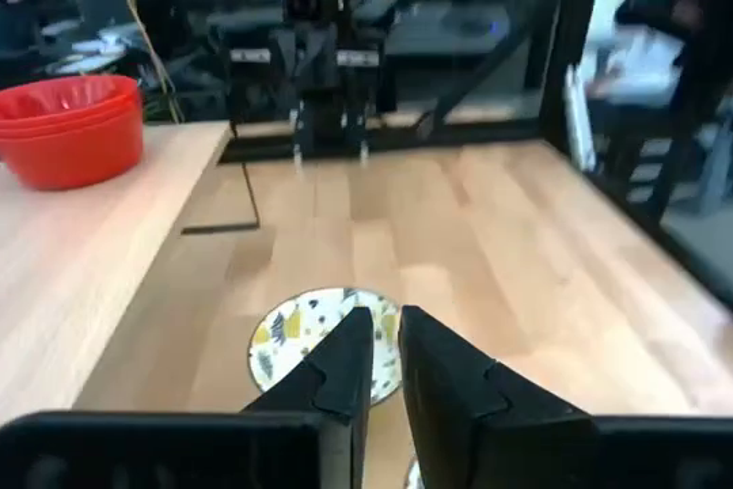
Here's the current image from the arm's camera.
[INFO] forward reach from the gripper tips to the plain red mini bowl at (x=73, y=158): 0.232 m.
[INFO] EE vertical move in image to aim at the top red bowl at (x=54, y=101): Up.
[INFO] the plain red mini bowl at (x=73, y=158) sideways correction: Left: 0.215 m.
[INFO] fingertip-to-top red bowl at (x=54, y=101) lateral offset: Left: 0.267 m.
